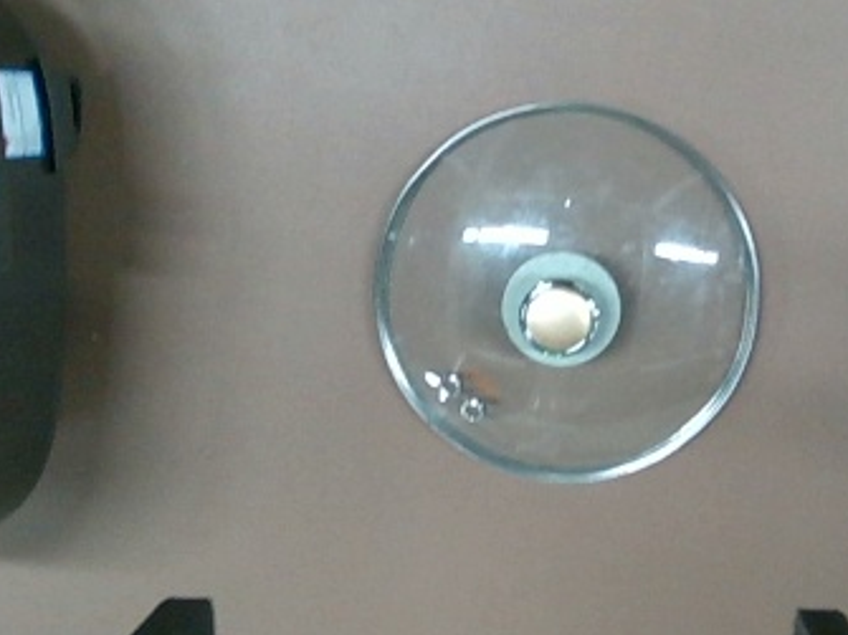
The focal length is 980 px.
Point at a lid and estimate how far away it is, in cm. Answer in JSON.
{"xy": [568, 292], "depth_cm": 55.9}
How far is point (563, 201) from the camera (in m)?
0.607
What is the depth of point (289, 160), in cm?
61.0
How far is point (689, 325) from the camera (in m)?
0.618
